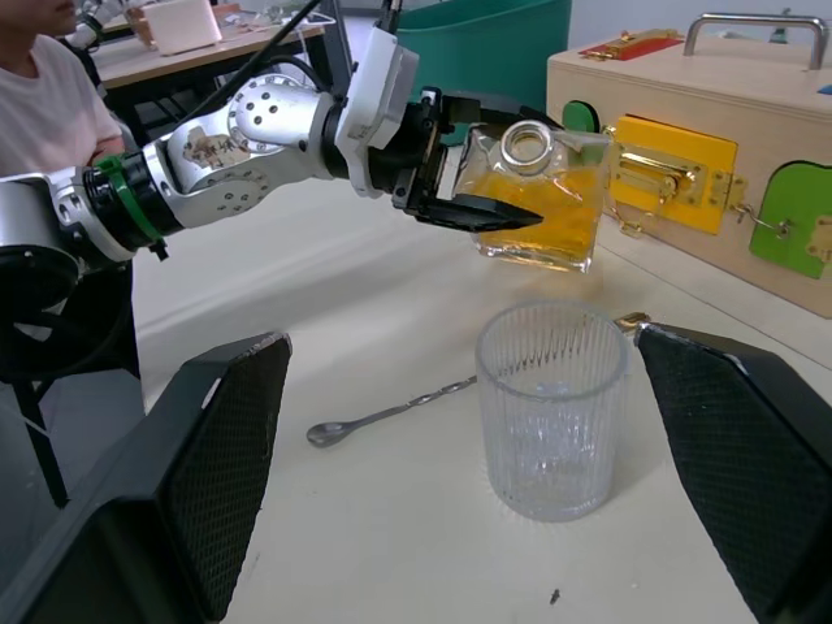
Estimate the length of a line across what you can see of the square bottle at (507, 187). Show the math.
Physical span: about 9.3 cm
Edge pixels: (456, 177), (601, 206)
Apparent span = sqrt((601 - 456)^2 + (206 - 177)^2) = 148 px
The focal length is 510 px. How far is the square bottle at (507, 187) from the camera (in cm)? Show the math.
Distance from the camera = focal length * physical span / apparent span = 510 * 9.3 / 148 = 32.0 cm
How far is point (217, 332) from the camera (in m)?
0.423
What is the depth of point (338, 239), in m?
0.520
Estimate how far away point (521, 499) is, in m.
0.261
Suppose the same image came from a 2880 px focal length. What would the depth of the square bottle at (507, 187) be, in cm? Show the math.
Distance from the camera = focal length * physical span / apparent span = 2880 * 9.3 / 148 = 181.0 cm
